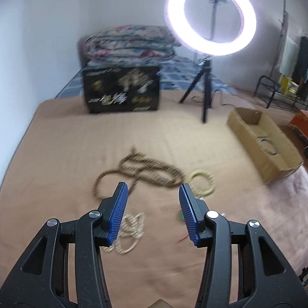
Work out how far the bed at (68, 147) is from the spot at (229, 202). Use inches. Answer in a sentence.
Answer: The distance is about 15.4 inches.
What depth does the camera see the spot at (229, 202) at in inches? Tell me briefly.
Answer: Close to 10.1 inches.
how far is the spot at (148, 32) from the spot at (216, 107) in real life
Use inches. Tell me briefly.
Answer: Best guess: 31.4 inches.
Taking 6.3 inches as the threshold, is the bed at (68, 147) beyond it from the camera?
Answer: Yep.
